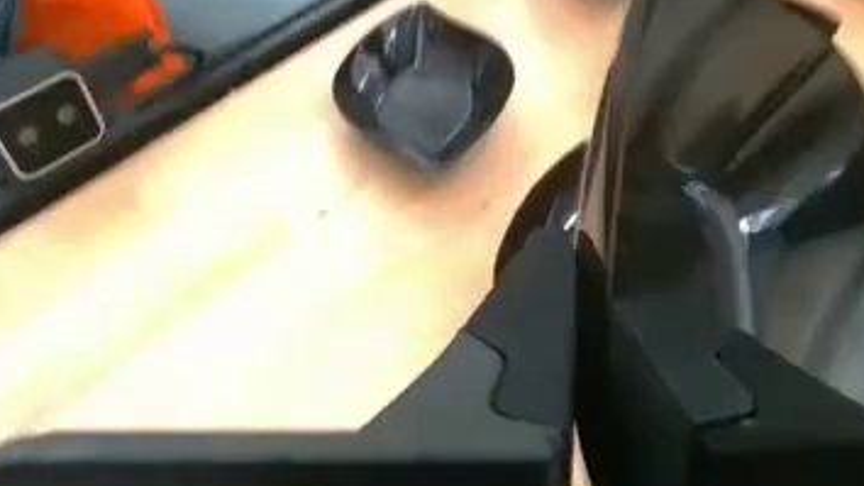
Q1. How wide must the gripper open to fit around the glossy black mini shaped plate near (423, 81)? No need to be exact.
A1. 0.08 m

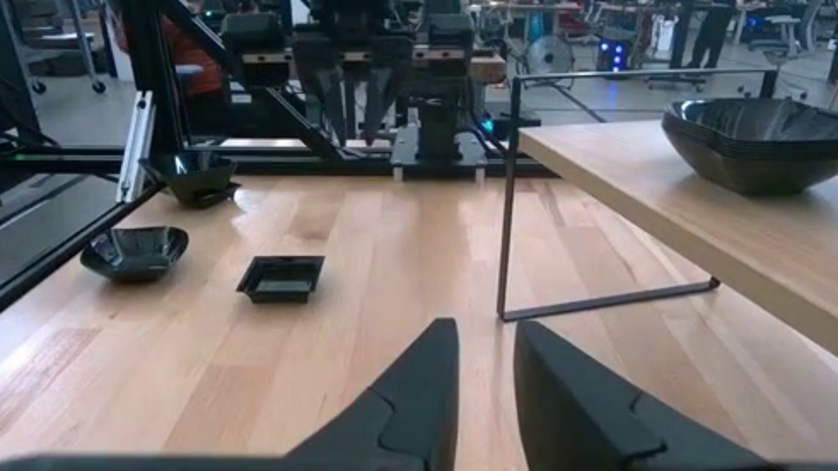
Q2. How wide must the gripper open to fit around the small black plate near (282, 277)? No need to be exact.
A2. 0.07 m

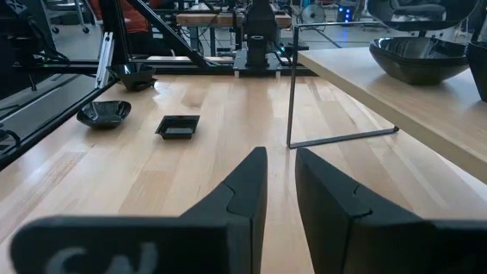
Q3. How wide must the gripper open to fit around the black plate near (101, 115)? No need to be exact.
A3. 0.09 m

